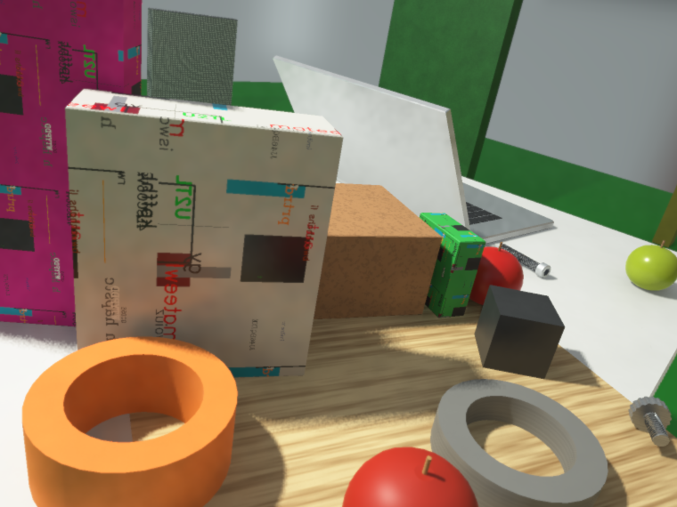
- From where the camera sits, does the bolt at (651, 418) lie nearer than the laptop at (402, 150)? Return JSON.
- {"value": true}
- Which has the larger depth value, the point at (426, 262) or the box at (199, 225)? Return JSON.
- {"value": "point at (426, 262)"}
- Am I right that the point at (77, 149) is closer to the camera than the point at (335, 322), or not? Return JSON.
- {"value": true}
